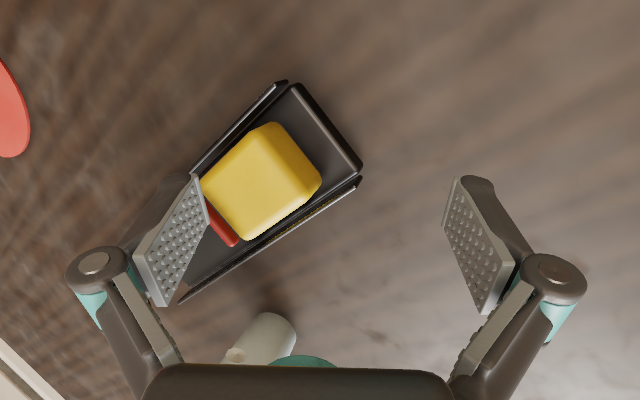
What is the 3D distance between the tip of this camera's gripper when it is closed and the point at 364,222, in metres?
0.081

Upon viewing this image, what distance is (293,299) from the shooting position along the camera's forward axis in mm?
260

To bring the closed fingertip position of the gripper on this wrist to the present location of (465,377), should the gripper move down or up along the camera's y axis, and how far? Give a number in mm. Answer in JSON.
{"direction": "down", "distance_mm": 39}

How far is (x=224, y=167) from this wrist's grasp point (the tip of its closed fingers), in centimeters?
6.6

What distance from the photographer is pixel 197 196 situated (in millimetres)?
129

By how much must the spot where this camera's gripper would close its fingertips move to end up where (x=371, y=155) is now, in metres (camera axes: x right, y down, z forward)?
(0.027, -0.025, 0.056)

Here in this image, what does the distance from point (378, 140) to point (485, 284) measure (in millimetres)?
105

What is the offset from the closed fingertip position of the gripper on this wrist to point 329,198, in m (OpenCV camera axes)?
(0.003, 0.000, 0.048)

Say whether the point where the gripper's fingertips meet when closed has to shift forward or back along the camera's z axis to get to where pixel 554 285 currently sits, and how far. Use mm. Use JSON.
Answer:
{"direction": "back", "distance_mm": 52}

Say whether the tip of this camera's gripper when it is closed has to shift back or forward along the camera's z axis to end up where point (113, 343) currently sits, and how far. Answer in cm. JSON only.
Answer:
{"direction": "back", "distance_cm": 5.3}

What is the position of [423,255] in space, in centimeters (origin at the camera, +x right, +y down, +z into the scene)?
(6.3, 3.4, 20.8)

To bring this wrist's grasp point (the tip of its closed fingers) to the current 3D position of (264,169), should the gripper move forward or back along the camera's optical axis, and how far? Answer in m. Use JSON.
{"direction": "forward", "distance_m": 0.031}

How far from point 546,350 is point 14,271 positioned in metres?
0.521

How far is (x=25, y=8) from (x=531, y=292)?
1.076 ft

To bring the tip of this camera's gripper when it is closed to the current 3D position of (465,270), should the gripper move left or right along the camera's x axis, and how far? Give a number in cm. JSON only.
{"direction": "right", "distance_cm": 4.8}

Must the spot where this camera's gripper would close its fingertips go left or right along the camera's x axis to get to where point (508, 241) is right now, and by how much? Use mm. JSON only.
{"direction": "right", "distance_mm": 53}

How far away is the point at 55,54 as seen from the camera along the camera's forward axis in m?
0.238

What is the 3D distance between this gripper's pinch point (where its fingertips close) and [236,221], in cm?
7.1

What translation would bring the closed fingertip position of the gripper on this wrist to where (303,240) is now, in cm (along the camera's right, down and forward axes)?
(-1.3, 2.8, 9.7)

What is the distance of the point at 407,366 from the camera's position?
250mm
